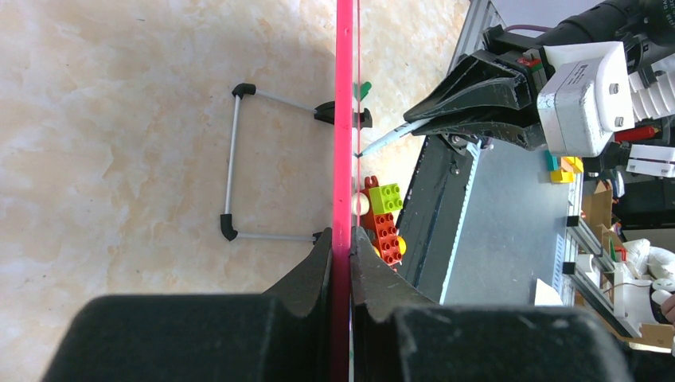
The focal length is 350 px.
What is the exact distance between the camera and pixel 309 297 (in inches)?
3.02

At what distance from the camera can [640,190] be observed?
3.720 metres

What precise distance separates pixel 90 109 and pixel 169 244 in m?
0.123

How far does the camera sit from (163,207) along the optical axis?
29.1cm

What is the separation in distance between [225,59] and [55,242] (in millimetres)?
216

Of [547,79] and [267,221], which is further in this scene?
[267,221]

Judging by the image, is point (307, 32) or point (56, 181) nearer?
point (56, 181)

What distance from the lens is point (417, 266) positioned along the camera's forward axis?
482 millimetres

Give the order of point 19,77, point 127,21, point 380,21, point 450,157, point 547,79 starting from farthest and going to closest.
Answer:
point 450,157
point 380,21
point 127,21
point 19,77
point 547,79

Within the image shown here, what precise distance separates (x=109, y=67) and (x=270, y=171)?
0.533 feet

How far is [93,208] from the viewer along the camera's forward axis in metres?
0.261

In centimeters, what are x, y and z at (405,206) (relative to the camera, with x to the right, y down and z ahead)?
(8.8, 2.2, 48.4)

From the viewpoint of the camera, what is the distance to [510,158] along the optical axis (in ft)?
2.282

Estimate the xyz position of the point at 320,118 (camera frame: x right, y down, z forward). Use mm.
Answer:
(-27, -86, 405)

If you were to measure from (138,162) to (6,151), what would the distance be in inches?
3.10

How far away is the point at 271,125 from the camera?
0.367 meters

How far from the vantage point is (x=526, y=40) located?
0.246 meters

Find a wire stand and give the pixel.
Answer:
(232, 153)
